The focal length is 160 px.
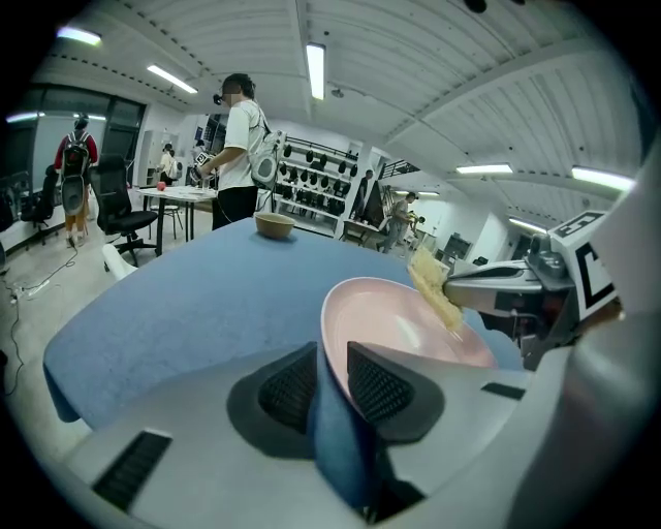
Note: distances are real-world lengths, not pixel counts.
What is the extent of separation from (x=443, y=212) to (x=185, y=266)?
213.43 inches

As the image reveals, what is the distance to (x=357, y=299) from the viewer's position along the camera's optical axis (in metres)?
0.220

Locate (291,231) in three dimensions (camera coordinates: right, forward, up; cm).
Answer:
(-11.9, 48.4, 10.4)

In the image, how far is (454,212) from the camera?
357.6 cm

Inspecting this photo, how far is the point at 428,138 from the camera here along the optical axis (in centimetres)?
216.9

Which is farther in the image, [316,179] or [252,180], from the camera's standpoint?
[316,179]

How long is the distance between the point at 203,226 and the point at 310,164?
2.370 meters

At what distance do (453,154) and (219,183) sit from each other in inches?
151.14

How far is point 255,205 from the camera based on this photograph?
39.29 inches

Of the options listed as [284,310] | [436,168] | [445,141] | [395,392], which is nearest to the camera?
[395,392]

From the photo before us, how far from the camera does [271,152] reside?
836 mm

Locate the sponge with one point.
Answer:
[433,292]

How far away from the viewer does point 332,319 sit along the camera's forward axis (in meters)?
0.163

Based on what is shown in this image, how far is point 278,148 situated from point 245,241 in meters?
0.916

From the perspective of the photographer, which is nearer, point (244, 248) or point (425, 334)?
point (425, 334)

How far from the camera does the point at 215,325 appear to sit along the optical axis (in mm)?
125

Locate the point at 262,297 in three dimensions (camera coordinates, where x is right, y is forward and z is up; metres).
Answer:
(-0.084, 0.187, -0.042)

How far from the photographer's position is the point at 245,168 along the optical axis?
2.640 ft
